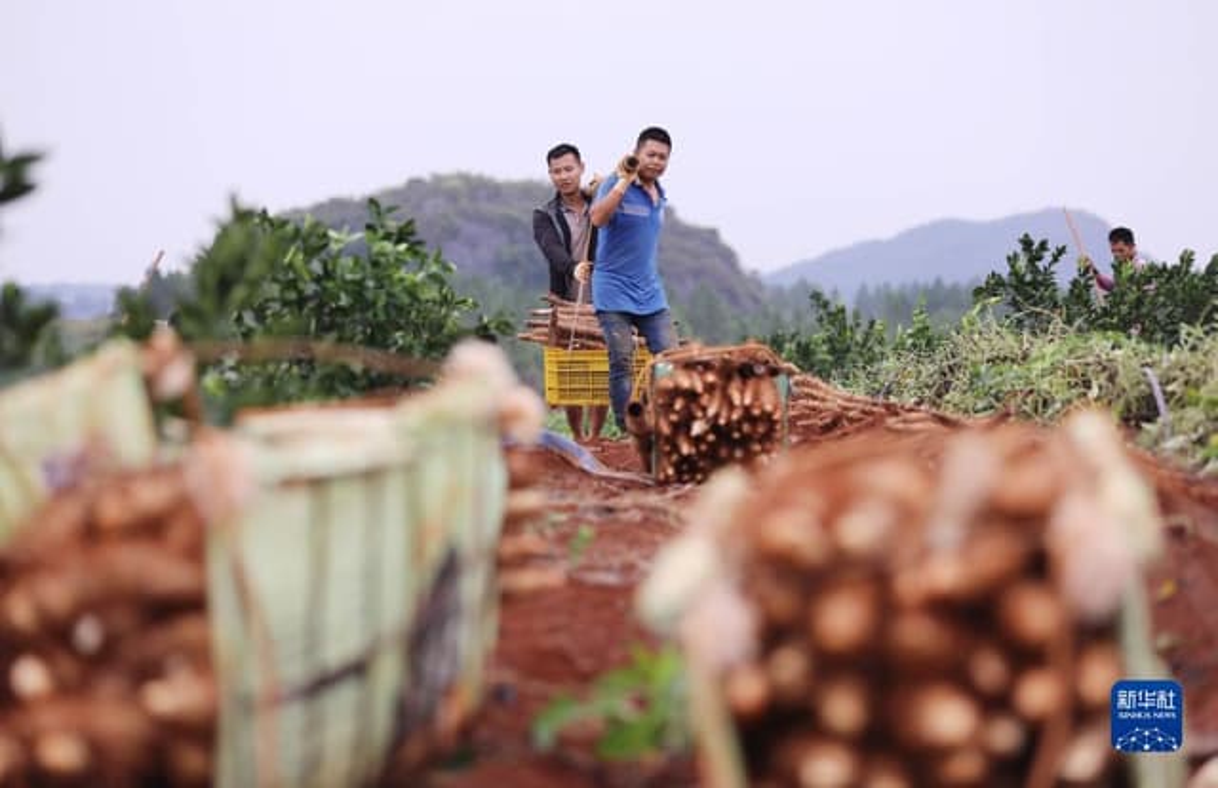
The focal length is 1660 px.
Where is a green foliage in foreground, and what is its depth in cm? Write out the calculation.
Position in the image: (627, 709)
Opposite edges: (533, 737), (684, 691)
Apparent size = √((684 - 533)² + (737 - 691)²) = 158 px
Physical size ≈ 42.5 cm
Depth = focal length · physical size / apparent size = 1660 · 42.5 / 158 = 446.5 cm
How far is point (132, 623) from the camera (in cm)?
428.2
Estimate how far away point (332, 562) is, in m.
4.32
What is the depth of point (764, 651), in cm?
422.9
